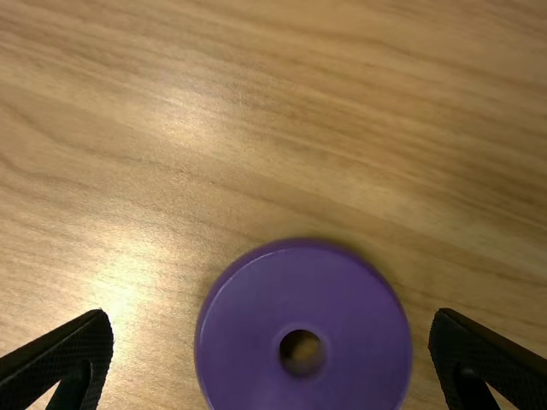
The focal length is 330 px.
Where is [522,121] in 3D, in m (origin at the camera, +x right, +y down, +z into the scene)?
(0.104, -0.035, 0.134)

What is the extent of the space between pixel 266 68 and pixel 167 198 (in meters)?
0.069

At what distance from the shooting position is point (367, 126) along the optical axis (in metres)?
0.137

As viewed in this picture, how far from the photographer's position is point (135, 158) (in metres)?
0.140

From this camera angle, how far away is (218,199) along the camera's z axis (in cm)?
13.7

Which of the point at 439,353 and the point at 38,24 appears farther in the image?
the point at 38,24

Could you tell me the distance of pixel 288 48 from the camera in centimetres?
14.2

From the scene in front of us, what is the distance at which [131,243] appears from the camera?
0.449ft

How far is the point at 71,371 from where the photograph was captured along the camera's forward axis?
3.13 inches

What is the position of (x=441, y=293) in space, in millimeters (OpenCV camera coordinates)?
(68, 34, 129)

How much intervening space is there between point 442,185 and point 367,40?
2.72 inches

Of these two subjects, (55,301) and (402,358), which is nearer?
(402,358)

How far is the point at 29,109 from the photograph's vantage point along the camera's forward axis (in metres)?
0.145

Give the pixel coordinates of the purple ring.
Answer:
[244, 342]

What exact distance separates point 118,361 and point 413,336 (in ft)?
0.386

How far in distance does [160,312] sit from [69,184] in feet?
0.220

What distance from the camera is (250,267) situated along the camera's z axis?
0.113 meters

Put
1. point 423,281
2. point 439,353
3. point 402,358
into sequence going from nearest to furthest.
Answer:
point 439,353, point 402,358, point 423,281
